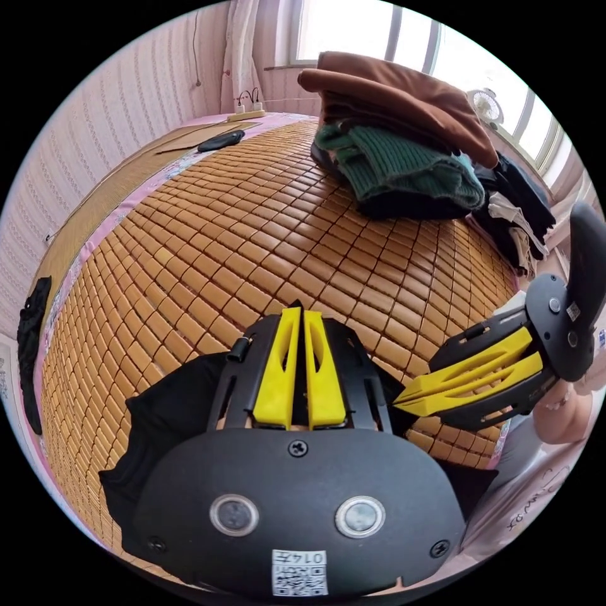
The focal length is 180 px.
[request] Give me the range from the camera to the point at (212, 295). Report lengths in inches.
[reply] Maybe 9.2 in.
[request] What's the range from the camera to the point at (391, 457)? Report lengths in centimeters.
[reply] About 4.0 cm from the camera.
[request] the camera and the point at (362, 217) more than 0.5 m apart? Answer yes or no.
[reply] No.
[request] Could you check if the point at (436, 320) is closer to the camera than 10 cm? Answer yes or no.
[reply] No.
